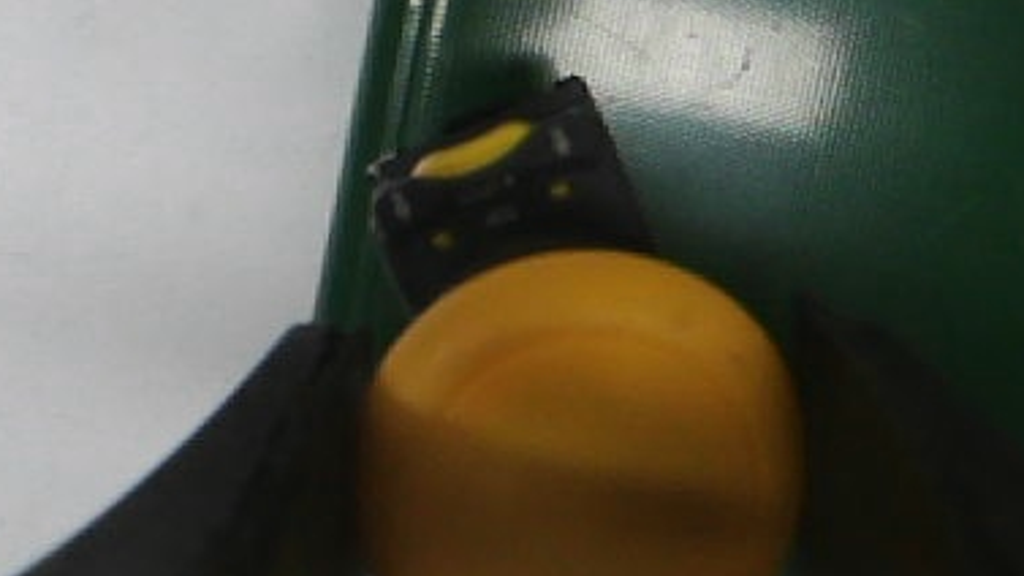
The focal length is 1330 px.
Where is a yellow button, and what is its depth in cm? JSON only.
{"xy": [582, 433], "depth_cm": 11.5}
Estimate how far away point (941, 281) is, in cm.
21.5
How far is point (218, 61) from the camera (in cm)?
27.2
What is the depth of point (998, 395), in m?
0.217
